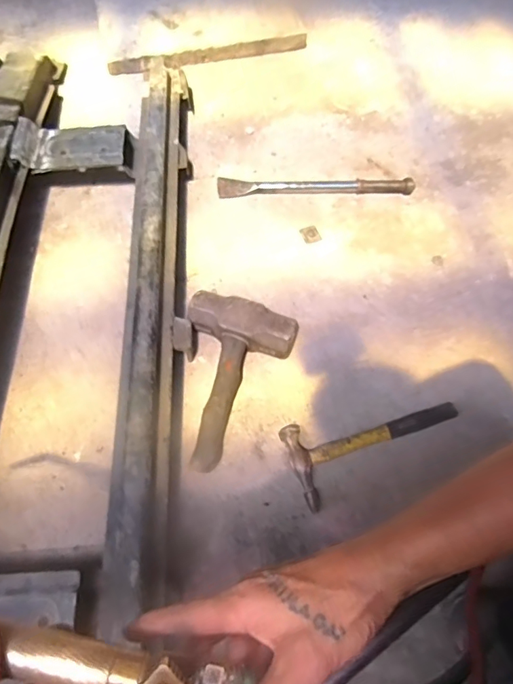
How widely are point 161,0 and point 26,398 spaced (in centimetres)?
94.8

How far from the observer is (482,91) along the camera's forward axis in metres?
1.05

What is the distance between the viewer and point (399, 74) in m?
1.05

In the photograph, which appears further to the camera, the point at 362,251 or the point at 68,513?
the point at 362,251

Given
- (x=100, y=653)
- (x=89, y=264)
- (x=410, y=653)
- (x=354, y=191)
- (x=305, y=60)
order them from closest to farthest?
(x=100, y=653), (x=410, y=653), (x=89, y=264), (x=354, y=191), (x=305, y=60)

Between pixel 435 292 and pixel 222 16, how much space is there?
764 millimetres

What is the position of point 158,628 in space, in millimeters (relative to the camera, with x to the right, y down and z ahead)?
(-62, 181, 303)

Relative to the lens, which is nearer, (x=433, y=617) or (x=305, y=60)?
(x=433, y=617)

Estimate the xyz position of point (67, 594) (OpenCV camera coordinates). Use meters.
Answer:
(-0.191, 0.256, 0.484)

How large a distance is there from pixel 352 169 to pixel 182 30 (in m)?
0.50

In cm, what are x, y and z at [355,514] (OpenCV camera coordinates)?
(12.8, 22.2, 62.1)

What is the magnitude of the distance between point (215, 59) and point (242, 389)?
0.76 m

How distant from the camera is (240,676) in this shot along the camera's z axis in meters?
0.28

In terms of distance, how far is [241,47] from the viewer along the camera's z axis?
1026 mm

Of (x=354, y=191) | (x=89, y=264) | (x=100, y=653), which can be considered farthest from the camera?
(x=354, y=191)

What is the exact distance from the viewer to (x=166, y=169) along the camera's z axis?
77.8cm

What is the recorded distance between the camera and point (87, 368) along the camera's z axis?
27.22 inches

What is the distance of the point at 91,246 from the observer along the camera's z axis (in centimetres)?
78.3

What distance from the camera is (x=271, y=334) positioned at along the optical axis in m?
0.67

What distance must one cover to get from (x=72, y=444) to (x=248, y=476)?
239 mm

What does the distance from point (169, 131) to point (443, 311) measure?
21.98 inches

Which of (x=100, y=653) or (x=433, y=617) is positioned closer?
(x=100, y=653)

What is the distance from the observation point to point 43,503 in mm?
602
